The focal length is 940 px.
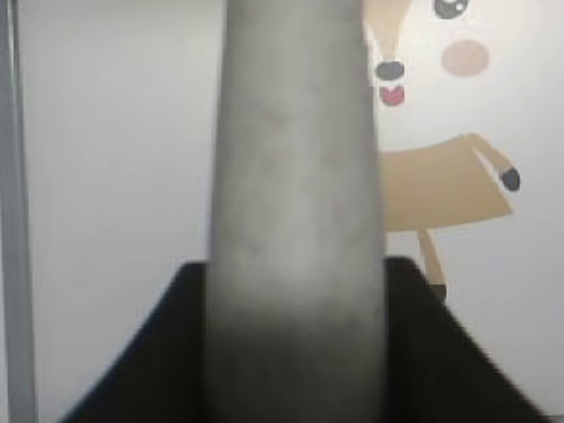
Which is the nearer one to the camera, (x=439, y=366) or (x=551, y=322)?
(x=439, y=366)

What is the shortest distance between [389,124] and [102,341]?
0.101 m

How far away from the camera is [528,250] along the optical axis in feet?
0.853

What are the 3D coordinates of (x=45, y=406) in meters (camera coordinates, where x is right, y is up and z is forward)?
(-0.066, -0.054, 0.270)

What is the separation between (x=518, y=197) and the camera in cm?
26.0

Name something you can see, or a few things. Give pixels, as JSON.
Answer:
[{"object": "pale knife handle", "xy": [291, 102]}]

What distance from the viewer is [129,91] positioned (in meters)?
0.270

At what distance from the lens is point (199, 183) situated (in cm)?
26.8

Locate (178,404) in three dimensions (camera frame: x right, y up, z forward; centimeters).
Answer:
(-0.9, -1.7, 8.7)

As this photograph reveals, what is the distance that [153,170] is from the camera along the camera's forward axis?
269 mm

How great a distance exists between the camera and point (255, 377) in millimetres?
80

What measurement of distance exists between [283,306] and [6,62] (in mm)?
218

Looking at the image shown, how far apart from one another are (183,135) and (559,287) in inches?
4.43

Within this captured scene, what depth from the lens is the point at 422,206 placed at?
262 millimetres

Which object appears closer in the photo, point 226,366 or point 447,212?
point 226,366

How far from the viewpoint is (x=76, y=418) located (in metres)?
0.086

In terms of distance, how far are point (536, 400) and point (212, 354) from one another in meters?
0.194
